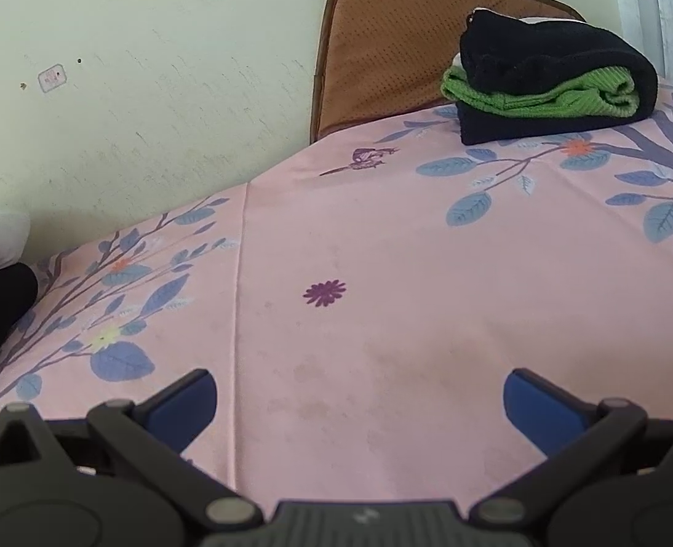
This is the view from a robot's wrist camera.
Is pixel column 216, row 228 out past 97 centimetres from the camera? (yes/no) no
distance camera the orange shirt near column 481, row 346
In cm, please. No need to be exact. not found
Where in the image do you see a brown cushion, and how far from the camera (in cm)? column 378, row 48, 46 centimetres
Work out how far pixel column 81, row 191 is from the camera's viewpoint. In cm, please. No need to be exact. 48
